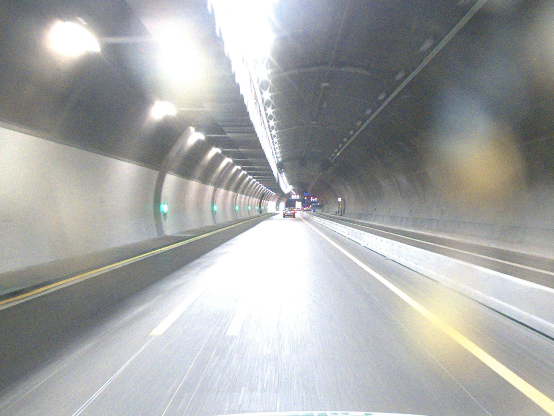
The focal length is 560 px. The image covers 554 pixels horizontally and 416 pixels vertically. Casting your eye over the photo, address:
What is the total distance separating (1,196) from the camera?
41.0 feet

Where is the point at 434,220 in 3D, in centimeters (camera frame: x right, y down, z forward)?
(1123, 84, 3947)

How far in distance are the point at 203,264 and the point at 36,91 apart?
19.2ft

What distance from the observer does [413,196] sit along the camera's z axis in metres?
46.1

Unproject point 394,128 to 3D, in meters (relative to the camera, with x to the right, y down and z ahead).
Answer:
(7.96, -5.11, 37.56)

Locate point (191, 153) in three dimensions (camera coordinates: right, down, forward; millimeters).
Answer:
(-4697, -2839, 30848)

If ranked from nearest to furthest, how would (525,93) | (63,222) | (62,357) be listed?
(62,357)
(63,222)
(525,93)

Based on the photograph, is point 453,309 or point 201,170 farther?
point 201,170

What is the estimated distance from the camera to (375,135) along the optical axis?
42999 mm

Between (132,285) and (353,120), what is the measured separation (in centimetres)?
3209

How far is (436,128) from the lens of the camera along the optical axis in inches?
1214

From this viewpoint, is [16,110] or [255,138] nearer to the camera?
[16,110]

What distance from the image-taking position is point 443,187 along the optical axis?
37035 millimetres

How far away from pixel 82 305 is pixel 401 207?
44997 millimetres

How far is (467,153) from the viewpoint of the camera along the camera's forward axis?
97.9ft

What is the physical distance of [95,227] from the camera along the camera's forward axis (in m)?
18.5

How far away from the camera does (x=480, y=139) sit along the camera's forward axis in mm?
26817

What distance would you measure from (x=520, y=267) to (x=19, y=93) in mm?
12876

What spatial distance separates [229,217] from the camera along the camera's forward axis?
58.8 meters

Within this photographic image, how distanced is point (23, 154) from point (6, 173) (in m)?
0.77

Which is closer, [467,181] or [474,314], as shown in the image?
[474,314]

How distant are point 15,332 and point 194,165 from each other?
2686 cm

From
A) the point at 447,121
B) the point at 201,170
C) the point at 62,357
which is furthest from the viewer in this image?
the point at 201,170
